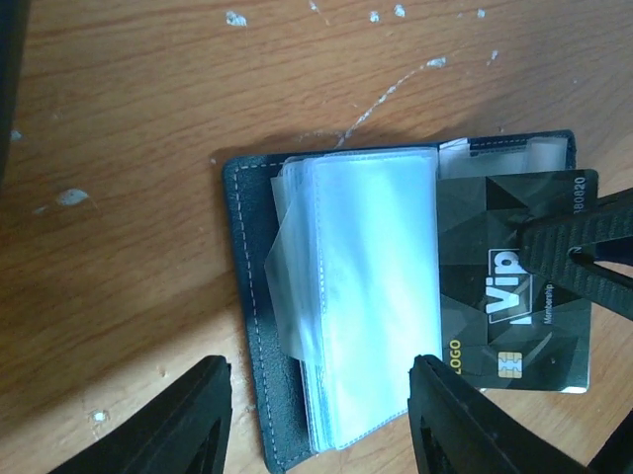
- In the camera image, if the gripper moves a little to the right, is it moving away from or toward the dark grey VIP card at x=515, y=330?
- Toward
- If someone crossed the dark grey VIP card at x=515, y=330 over to the gripper's opposite side, would it move right or left as seen by the camera?
- Left
